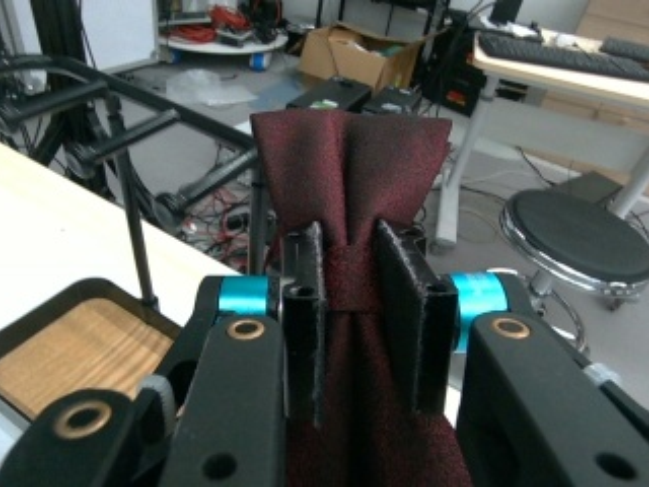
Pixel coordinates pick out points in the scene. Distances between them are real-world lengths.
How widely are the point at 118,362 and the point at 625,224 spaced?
1.08 m

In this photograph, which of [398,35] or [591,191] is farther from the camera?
[398,35]

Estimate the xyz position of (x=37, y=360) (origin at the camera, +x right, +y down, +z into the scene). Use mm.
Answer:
(-186, 76, 274)

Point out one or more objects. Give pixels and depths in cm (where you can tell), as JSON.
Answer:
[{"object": "tie", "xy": [351, 183]}, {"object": "rack", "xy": [65, 352], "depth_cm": 28.3}]

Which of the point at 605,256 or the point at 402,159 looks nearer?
the point at 402,159

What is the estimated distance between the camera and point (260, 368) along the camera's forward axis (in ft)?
0.19

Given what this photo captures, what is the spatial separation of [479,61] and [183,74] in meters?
1.85

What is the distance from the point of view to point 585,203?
1039mm

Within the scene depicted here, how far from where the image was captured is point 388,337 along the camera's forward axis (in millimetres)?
93

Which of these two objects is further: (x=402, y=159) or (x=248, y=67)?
(x=248, y=67)

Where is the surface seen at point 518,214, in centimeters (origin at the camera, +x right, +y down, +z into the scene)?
(41.0, -6.2, 95.4)

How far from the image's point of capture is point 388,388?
0.295ft

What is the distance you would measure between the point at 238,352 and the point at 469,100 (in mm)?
2705

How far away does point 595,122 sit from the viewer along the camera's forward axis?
1.51m

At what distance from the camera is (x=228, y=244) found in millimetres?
1294

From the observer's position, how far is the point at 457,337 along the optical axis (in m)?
0.08

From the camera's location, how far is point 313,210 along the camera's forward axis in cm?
10.3

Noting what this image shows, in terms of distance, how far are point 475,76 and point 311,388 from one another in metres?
2.65
